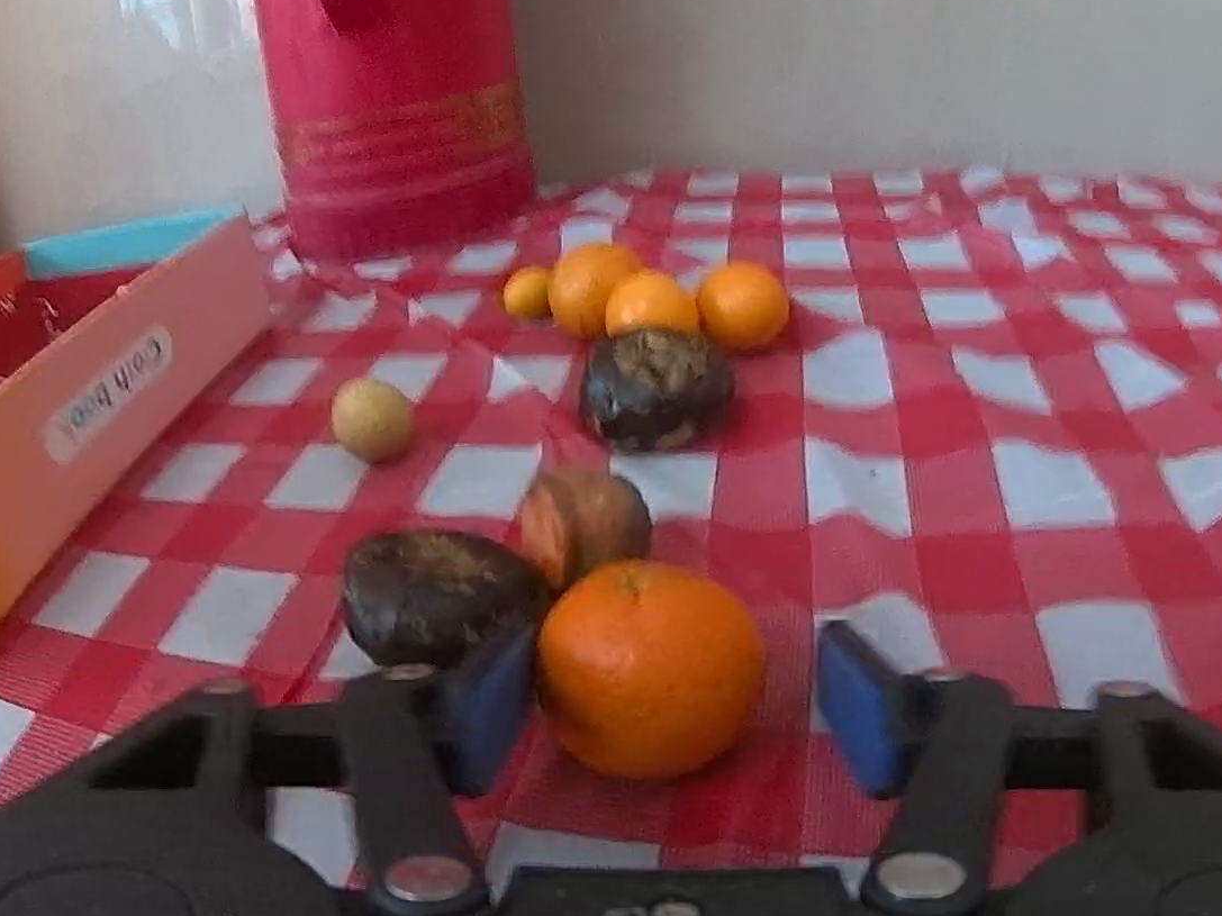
Considering true physical size, which is larger: the small round tan fruit @ 370,415 or the dark fruit @ 651,390? the dark fruit
Seen from the wrist camera, is moving the small round tan fruit @ 370,415 toward the large orange @ 651,659 a move to the right or to the left? right
The dark fruit @ 651,390 is the destination. Which way should the small round tan fruit @ 370,415 be pushed: left or right? right
